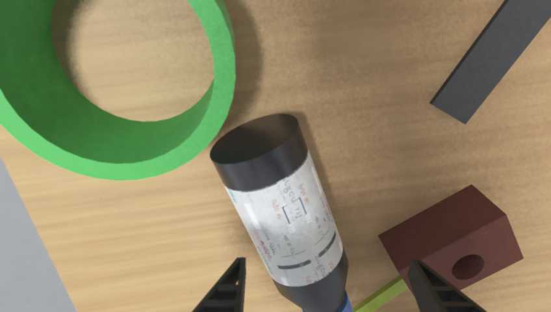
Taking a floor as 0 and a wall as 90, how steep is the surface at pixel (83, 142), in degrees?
90
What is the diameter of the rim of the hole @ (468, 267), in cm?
2.0
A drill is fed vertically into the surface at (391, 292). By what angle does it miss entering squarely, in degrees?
0
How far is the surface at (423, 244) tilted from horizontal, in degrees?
90
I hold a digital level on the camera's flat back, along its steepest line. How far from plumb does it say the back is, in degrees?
63
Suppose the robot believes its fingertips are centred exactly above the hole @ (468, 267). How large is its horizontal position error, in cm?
11.1
